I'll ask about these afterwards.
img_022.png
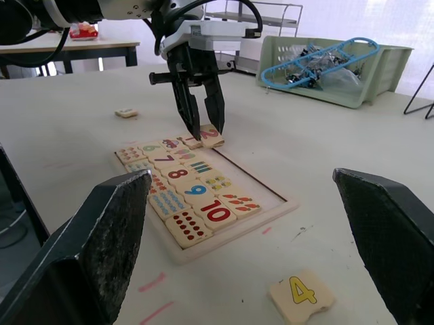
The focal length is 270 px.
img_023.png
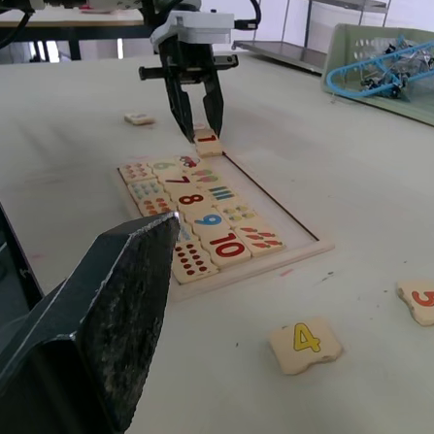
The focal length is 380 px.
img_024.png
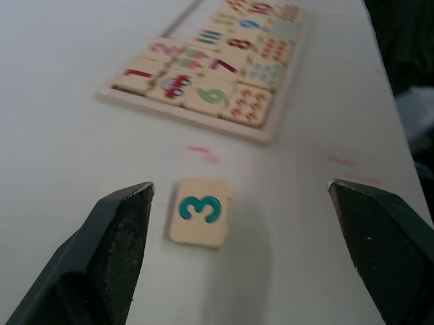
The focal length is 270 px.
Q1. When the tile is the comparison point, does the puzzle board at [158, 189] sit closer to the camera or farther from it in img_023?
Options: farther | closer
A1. farther

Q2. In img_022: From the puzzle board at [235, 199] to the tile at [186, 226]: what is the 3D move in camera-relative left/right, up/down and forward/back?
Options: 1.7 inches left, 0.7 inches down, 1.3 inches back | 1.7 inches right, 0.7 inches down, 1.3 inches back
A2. 1.7 inches left, 0.7 inches down, 1.3 inches back

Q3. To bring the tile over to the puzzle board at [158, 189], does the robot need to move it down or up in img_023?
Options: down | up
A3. up

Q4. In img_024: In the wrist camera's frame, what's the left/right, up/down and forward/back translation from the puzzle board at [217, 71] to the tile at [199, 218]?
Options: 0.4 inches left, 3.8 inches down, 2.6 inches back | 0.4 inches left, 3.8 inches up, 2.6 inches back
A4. 0.4 inches left, 3.8 inches down, 2.6 inches back

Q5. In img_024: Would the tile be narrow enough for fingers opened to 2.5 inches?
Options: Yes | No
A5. Yes

